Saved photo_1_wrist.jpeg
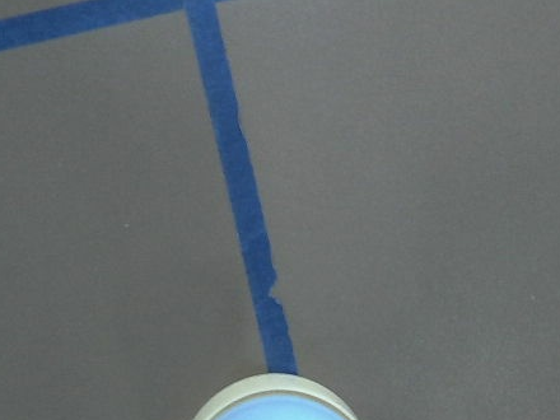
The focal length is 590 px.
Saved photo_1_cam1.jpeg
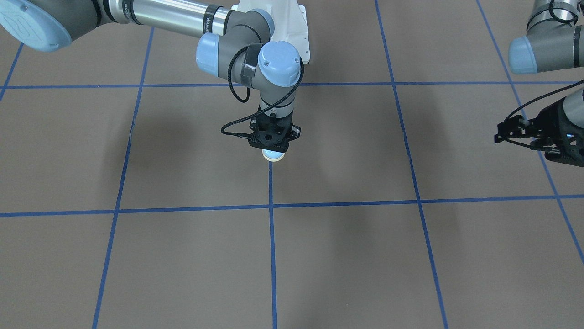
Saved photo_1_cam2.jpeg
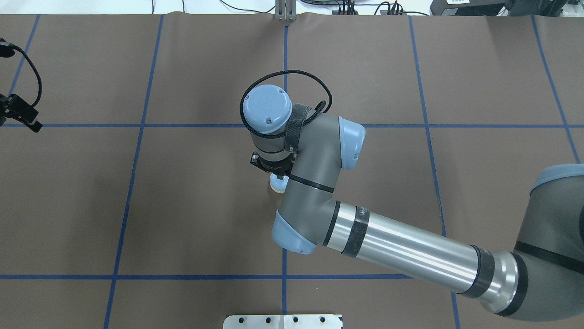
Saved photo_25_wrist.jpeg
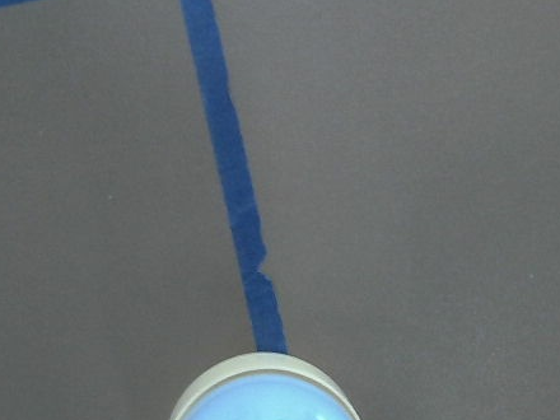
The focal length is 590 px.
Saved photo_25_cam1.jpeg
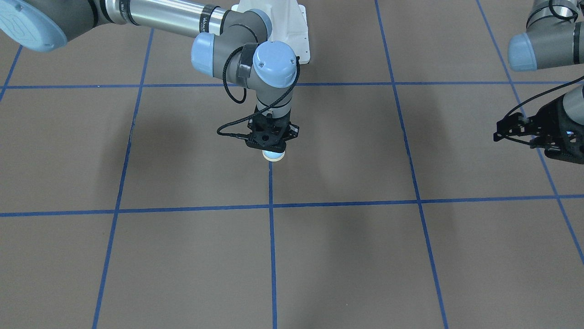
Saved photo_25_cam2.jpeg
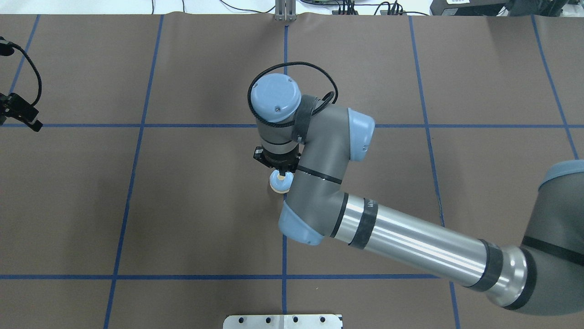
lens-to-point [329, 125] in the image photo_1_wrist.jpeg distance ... 20.0 cm.
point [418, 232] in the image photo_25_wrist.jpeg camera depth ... 19.8 cm.
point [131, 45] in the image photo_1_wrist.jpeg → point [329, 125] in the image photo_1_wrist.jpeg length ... 7.1 cm.
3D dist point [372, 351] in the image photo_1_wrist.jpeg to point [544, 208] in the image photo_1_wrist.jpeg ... 7.8 cm.
